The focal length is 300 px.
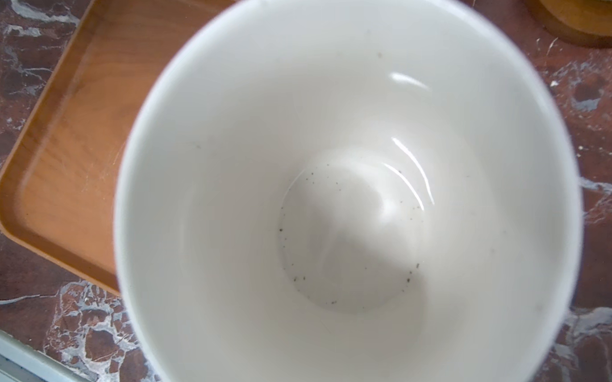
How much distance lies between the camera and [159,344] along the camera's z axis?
0.059m

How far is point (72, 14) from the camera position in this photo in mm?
301

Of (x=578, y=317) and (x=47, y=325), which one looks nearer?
(x=578, y=317)

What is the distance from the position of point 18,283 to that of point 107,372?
3.94 inches

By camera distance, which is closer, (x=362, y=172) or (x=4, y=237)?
(x=362, y=172)

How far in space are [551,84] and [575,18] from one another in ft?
0.140

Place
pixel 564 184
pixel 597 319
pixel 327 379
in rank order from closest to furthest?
pixel 564 184 < pixel 327 379 < pixel 597 319

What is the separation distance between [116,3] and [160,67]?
7.3cm

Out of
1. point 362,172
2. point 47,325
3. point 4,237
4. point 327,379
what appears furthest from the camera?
point 4,237

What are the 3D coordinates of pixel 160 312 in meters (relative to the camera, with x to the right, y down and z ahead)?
(-0.029, 0.023, 0.063)

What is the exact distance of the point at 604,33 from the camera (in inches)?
7.69

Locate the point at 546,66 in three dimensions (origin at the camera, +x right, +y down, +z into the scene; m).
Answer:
(0.174, -0.084, 0.209)

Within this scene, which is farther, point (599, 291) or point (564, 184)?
point (599, 291)

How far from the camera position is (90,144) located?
0.859 feet

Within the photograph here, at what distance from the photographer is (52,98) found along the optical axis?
0.885ft

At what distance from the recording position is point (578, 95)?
0.654 ft

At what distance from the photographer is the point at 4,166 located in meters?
0.258

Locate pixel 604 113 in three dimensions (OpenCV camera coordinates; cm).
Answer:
(20.7, -5.0, 19.3)

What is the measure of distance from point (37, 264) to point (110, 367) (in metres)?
0.097

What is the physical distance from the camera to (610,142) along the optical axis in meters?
0.188

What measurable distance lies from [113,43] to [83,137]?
79mm

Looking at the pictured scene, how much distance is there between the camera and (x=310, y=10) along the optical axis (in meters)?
0.064

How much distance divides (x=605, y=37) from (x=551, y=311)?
0.821 feet
